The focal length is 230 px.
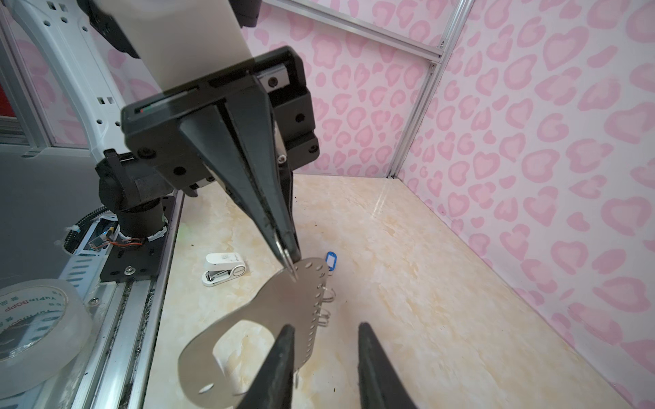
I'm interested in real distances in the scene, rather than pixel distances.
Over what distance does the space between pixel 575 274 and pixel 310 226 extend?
0.562 metres

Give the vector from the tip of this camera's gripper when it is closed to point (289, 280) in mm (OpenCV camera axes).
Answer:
(-16, -17, 13)

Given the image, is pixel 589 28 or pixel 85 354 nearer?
pixel 85 354

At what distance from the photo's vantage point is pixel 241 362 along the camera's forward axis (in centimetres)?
29.9

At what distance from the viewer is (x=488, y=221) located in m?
0.625

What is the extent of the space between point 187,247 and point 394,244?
1.470 ft

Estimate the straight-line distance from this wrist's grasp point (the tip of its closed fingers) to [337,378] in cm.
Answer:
27.6

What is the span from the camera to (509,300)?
20.13 inches

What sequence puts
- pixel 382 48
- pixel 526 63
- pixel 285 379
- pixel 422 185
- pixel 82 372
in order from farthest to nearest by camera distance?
pixel 422 185, pixel 382 48, pixel 526 63, pixel 82 372, pixel 285 379

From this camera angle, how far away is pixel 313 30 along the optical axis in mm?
603

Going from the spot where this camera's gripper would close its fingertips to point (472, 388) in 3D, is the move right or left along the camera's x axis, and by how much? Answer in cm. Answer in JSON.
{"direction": "right", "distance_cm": 22.2}

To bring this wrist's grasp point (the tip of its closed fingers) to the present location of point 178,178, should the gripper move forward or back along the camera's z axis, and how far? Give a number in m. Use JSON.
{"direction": "forward", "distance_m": 0.046}

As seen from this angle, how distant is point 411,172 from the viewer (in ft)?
2.854

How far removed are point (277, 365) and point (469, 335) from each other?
18.66 inches

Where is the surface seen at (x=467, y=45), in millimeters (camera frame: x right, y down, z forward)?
(424, -449, 686)

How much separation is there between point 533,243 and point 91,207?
93.5 centimetres

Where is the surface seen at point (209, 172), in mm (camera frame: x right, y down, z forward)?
(-76, -20, 150)

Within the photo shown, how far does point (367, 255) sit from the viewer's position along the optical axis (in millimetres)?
512

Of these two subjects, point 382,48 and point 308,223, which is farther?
point 382,48

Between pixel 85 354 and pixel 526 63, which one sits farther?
pixel 526 63

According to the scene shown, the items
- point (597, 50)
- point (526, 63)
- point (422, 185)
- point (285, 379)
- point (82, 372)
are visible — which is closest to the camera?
point (285, 379)

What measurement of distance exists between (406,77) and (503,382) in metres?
0.770

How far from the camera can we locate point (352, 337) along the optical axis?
0.359 m

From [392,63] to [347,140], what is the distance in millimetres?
262

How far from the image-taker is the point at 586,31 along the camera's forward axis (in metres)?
0.466

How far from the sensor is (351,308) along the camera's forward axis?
39.9 cm

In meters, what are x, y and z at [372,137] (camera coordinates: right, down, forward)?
(0.172, -0.234, 0.847)
